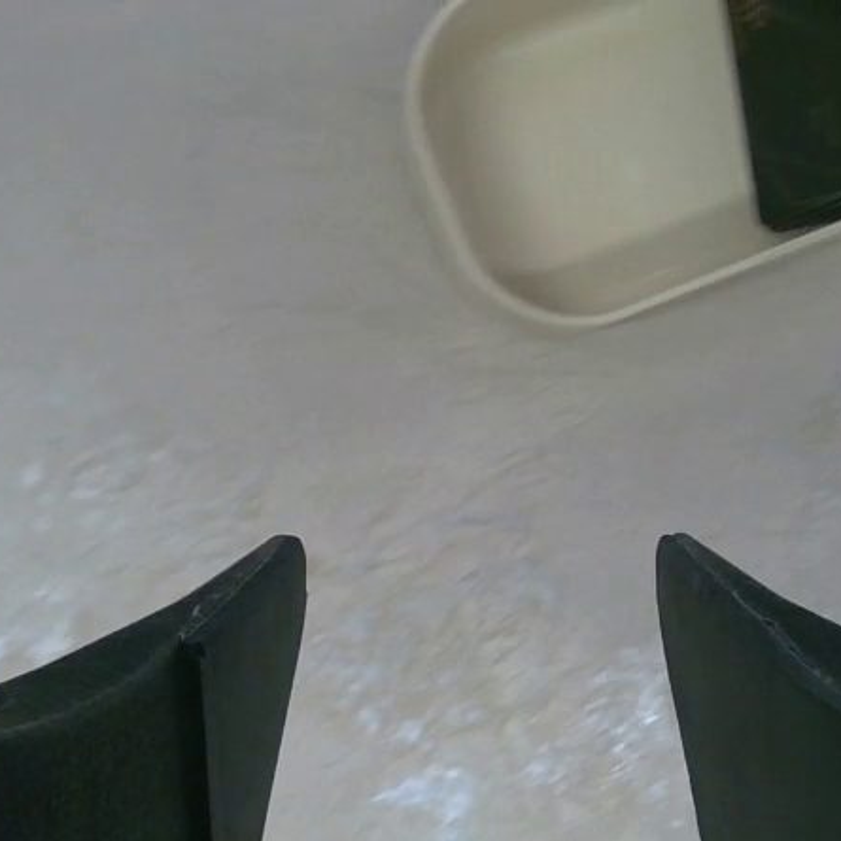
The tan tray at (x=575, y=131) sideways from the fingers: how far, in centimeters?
right 3.1

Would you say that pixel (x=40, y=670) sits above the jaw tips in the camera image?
no

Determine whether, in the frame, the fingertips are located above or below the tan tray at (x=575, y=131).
below

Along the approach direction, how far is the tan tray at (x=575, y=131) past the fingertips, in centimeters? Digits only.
17.8

